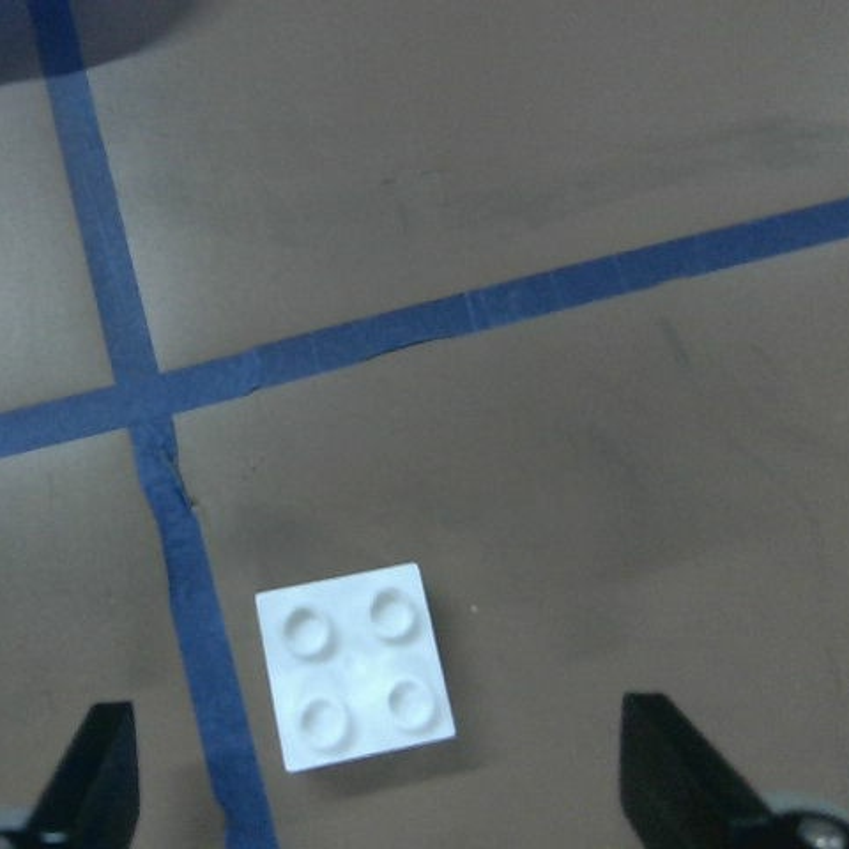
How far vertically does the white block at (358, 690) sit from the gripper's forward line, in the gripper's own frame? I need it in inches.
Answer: up by 0.4
